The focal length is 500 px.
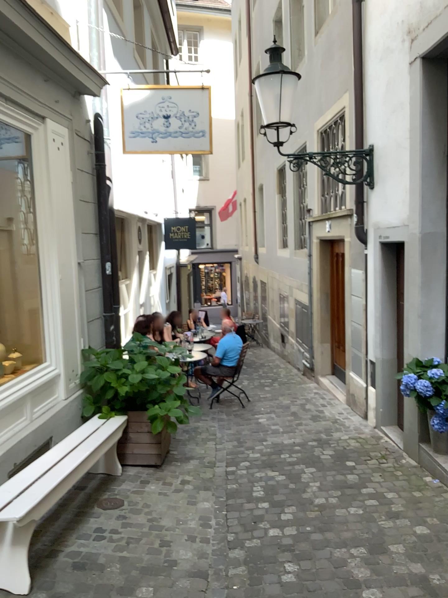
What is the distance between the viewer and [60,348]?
417 centimetres

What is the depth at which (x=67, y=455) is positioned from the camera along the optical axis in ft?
10.6

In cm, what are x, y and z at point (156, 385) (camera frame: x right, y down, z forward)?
(-63, 81, 459)

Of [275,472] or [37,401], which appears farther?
[275,472]

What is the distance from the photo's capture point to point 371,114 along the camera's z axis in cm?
498

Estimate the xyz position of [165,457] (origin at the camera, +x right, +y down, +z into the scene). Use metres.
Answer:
(-0.54, 1.46, 4.57)

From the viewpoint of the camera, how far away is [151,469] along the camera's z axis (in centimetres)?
435

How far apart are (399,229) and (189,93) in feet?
7.47

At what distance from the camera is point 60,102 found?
4160mm

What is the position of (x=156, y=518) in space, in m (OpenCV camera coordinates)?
(-0.47, 1.52, 3.45)

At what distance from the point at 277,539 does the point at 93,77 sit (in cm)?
383

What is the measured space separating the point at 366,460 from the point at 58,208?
11.1 ft

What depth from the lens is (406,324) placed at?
4.38m

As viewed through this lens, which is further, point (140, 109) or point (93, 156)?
point (93, 156)

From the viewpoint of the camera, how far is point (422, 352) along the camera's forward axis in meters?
4.26

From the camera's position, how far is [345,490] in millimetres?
3771

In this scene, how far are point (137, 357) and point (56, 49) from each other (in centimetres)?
256

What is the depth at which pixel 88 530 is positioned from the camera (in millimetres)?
3242

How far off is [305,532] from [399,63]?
3791 millimetres

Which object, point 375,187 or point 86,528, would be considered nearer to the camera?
point 86,528

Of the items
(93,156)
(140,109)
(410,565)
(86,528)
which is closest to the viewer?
(410,565)

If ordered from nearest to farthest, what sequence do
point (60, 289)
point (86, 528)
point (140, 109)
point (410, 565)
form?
1. point (410, 565)
2. point (86, 528)
3. point (60, 289)
4. point (140, 109)

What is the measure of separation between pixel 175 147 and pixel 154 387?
7.36ft
